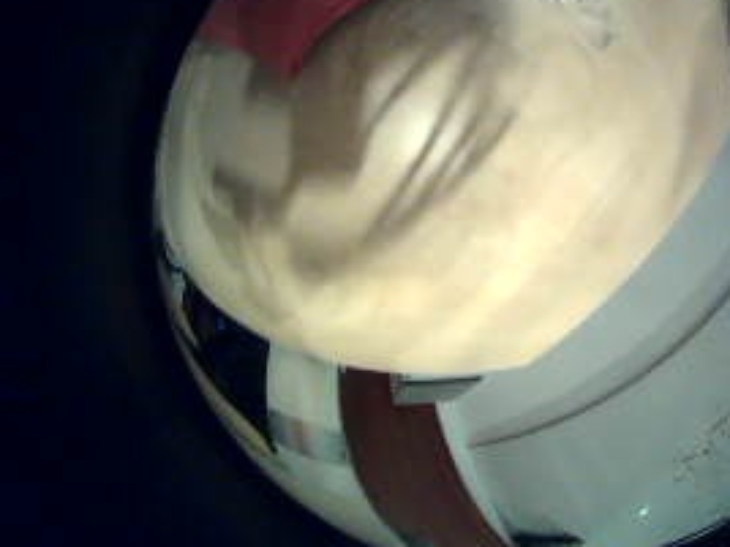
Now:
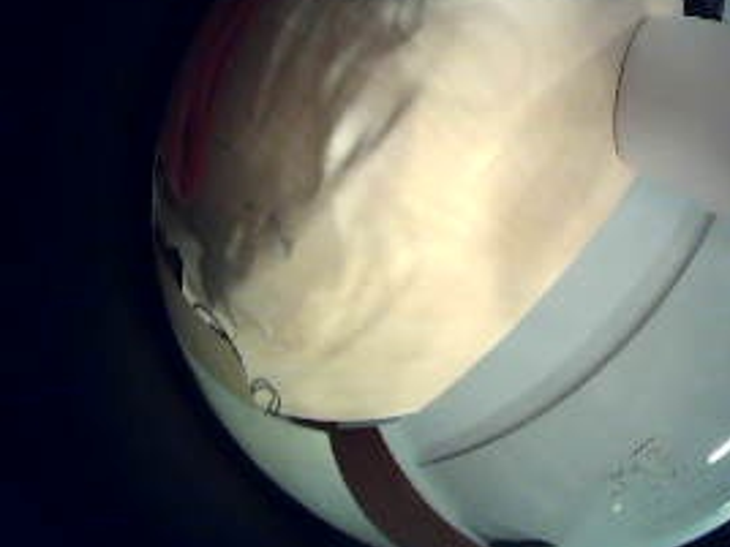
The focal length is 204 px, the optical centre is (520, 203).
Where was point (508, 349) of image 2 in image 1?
[587, 324]
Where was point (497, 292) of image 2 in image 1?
[668, 183]
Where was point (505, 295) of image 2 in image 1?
[669, 192]
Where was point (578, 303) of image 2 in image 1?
[666, 275]
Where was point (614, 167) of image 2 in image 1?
out of view
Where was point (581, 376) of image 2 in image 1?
[662, 354]
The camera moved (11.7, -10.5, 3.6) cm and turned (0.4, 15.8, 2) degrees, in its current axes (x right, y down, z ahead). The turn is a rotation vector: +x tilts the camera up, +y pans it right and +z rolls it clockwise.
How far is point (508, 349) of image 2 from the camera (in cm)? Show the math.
Match in image 1: (587, 324)
Lens distortion: too large to triangulate
Depth: about 65.4 cm
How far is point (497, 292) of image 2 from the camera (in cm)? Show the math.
Match in image 1: (668, 183)
Lens distortion: too large to triangulate
Depth: about 17.8 cm
